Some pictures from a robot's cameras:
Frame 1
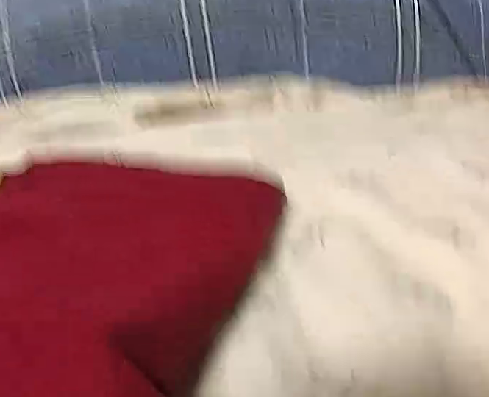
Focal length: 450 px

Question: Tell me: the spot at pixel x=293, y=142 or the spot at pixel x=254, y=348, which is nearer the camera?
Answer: the spot at pixel x=254, y=348

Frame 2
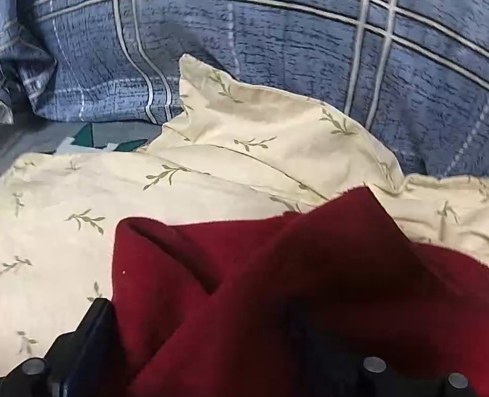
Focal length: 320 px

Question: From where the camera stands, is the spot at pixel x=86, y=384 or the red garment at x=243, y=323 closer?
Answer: the spot at pixel x=86, y=384

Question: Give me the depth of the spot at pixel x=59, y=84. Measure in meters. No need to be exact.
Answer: roughly 0.23 metres

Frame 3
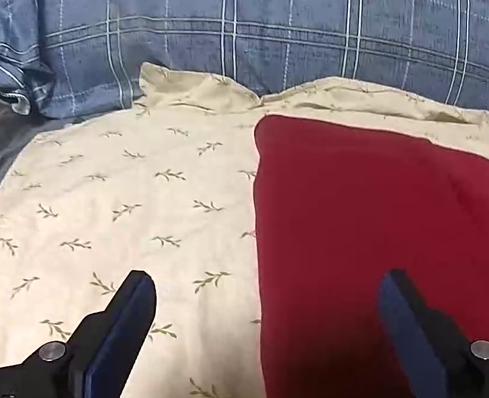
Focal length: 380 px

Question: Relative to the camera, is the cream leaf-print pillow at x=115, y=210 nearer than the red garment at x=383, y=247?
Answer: nope

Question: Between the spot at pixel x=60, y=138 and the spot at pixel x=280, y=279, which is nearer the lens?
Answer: the spot at pixel x=280, y=279

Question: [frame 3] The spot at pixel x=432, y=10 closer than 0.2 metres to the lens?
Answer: nope

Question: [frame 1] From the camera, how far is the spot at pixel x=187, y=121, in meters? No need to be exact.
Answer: roughly 0.32 metres

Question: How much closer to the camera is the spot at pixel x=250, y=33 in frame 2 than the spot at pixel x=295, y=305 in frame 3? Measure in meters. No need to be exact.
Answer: 0.03 metres

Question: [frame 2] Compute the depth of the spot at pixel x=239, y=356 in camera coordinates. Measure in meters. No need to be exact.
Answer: roughly 0.09 metres

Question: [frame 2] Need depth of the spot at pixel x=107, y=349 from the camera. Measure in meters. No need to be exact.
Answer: roughly 0.09 metres

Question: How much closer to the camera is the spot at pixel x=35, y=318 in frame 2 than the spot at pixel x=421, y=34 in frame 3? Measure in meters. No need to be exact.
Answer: 0.30 metres

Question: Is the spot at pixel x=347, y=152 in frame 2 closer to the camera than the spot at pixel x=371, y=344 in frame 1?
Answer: nope

